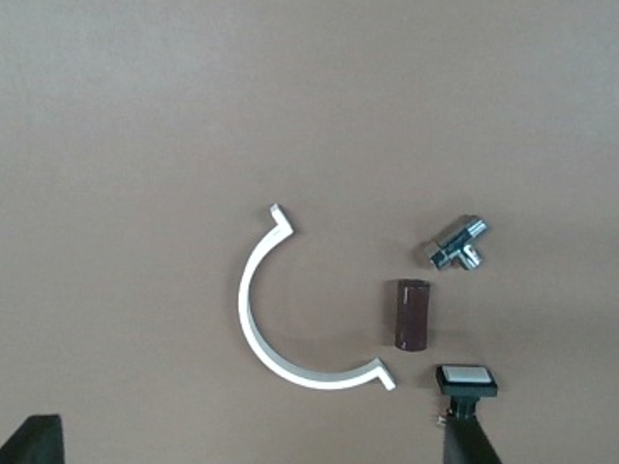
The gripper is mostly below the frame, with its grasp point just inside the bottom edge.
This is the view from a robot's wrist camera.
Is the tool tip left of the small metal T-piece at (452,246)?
Yes.
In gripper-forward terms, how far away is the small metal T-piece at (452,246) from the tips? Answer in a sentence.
In the pointing direction, the distance still to close between the jaws and the small metal T-piece at (452,246) is 41.7 cm.
